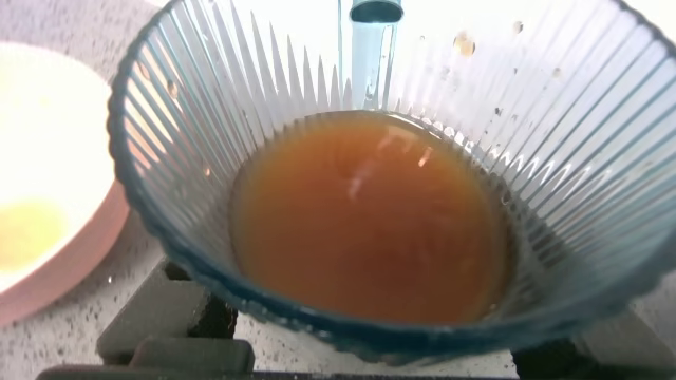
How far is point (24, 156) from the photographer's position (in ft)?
0.641

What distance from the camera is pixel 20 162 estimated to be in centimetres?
19.6

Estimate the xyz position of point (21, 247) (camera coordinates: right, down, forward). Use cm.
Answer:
(-17.2, 2.9, 18.6)

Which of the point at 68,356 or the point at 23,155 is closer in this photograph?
the point at 68,356

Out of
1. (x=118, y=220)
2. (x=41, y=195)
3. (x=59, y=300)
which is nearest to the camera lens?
(x=118, y=220)

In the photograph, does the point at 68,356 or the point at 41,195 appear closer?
the point at 68,356

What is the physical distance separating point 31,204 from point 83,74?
0.087m

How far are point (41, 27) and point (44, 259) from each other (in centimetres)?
26.8

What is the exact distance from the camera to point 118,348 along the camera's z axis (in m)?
0.062

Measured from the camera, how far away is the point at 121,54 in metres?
0.281

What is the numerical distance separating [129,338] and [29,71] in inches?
7.30

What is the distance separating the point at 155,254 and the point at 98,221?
6.5 cm

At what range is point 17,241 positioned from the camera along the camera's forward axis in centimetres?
18.7

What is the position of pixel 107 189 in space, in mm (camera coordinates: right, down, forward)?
(-94, -2, 140)

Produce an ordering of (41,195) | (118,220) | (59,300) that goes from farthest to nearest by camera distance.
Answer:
1. (41,195)
2. (59,300)
3. (118,220)

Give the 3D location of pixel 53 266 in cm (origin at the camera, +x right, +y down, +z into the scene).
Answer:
(-10.6, 2.7, 12.7)

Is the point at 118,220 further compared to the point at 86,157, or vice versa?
the point at 86,157

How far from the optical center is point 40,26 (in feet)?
0.930

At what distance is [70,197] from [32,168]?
0.027 meters

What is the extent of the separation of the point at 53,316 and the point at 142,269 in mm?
45

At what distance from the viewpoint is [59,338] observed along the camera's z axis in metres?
0.170

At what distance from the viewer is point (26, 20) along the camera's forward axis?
0.285 metres

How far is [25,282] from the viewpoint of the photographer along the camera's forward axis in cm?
12.0
